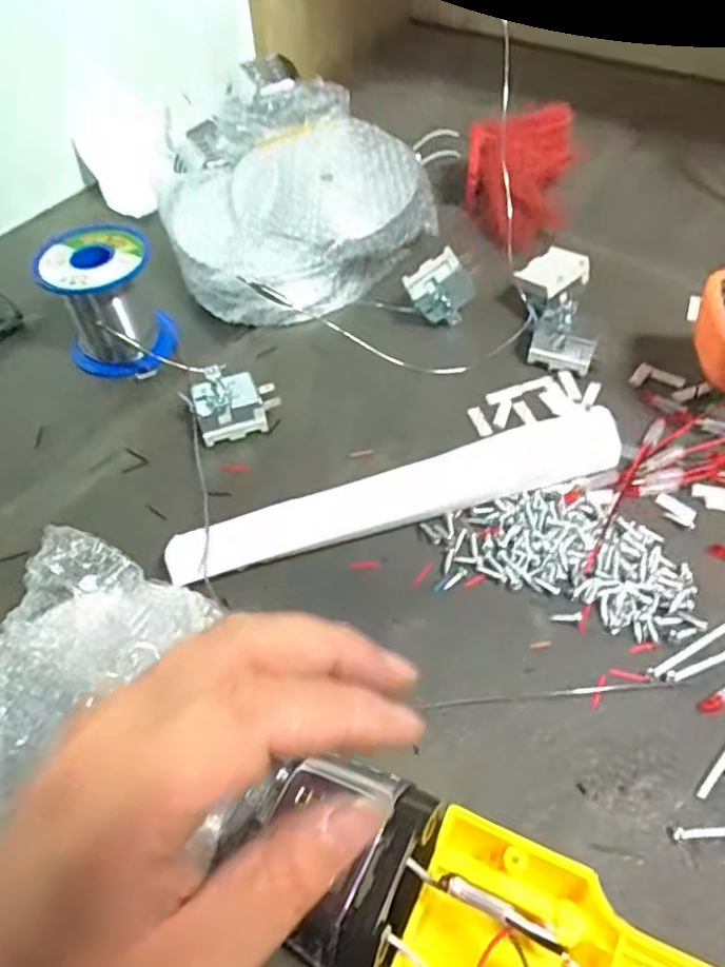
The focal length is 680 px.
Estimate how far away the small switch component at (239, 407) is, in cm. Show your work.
Edge pixels: (187, 401), (281, 401)
Physical size: about 5.2 cm
Size in the image = 281 - 187 = 94 px
Depth = focal length * physical size / size in the image = 680 * 5.2 / 94 = 37.6 cm
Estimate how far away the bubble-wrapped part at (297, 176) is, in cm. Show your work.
Edge pixels: (372, 123), (203, 309)
Physical size: about 17.2 cm
Size in the image = sqrt((372 - 203)^2 + (309 - 123)^2) = 251 px
Depth = focal length * physical size / size in the image = 680 * 17.2 / 251 = 46.6 cm
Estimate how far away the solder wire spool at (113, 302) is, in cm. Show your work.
Edge pixels: (89, 225), (142, 379)
Physical size: about 9.7 cm
Size in the image = sqrt((142 - 89)^2 + (379 - 225)^2) = 163 px
Depth = focal length * physical size / size in the image = 680 * 9.7 / 163 = 40.5 cm
